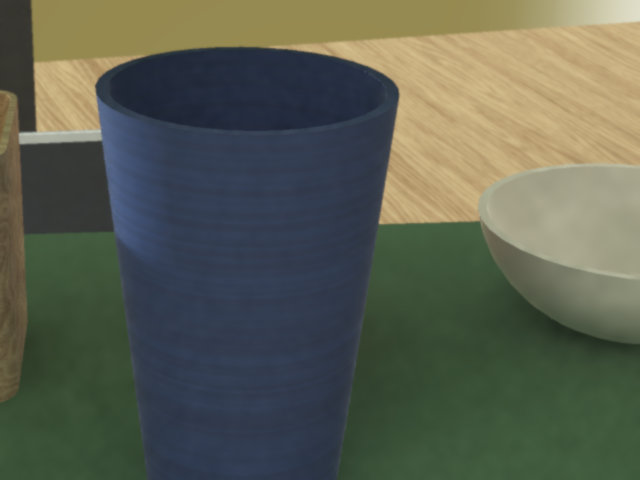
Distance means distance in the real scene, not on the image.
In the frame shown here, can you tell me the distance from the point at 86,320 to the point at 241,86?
126mm

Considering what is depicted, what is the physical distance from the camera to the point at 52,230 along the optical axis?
1366 mm

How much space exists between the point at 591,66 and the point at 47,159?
4.670 metres

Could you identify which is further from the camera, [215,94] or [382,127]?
[215,94]

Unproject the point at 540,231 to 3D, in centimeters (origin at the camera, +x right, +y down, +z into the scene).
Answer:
(7.8, -0.3, 52.9)

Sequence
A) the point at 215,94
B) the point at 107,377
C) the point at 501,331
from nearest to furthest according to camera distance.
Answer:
the point at 215,94 → the point at 107,377 → the point at 501,331

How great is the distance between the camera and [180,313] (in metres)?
0.355

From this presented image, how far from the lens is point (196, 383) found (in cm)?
36.2

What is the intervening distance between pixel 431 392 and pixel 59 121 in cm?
460.8

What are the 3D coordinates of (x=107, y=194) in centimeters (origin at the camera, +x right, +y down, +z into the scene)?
(-19.6, -4.2, 136.9)

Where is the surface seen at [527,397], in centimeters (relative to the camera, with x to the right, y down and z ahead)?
(6.3, 4.7, 44.8)

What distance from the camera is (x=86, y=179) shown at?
136.2cm

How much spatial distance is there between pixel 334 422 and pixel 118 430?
73mm

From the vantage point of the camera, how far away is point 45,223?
1.363 metres

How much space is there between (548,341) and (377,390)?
68 mm

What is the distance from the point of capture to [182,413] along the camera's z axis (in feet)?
1.210

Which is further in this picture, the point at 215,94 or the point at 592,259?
the point at 592,259

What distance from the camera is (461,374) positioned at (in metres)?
0.461

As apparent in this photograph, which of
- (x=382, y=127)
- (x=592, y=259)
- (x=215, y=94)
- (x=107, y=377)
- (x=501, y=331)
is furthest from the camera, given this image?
(x=592, y=259)

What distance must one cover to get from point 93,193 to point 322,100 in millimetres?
996

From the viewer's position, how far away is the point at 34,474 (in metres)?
0.399

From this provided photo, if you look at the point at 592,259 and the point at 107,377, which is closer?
the point at 107,377

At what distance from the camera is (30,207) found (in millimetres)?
1356
